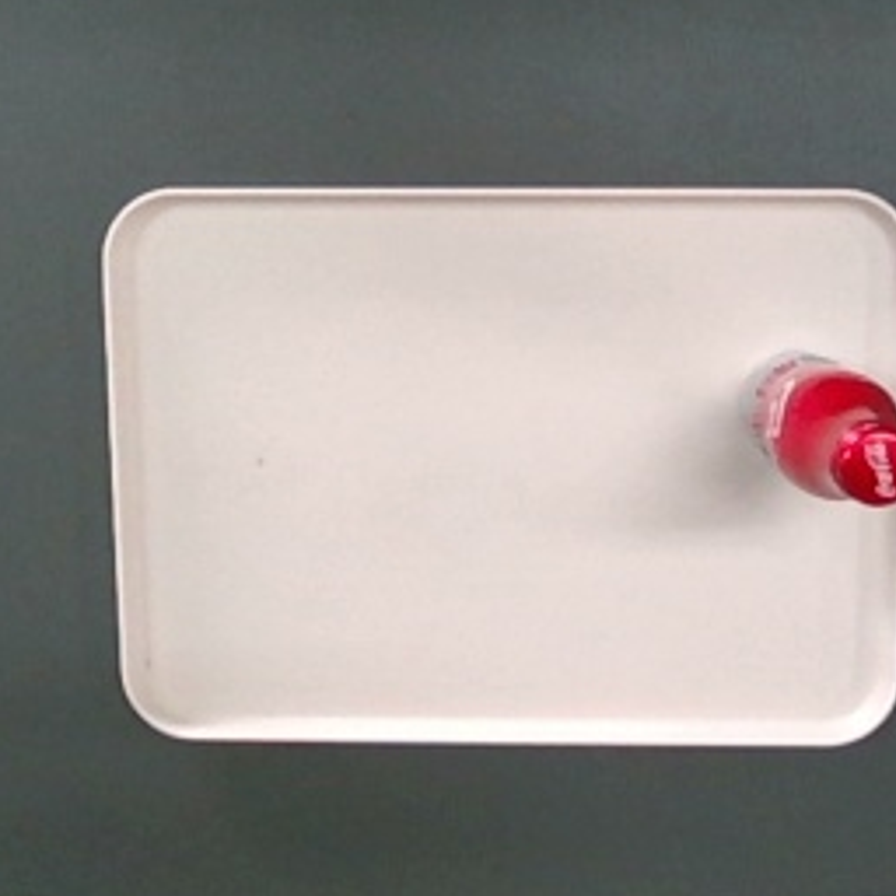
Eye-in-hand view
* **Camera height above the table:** 25 inches
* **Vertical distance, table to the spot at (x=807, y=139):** 0 inches
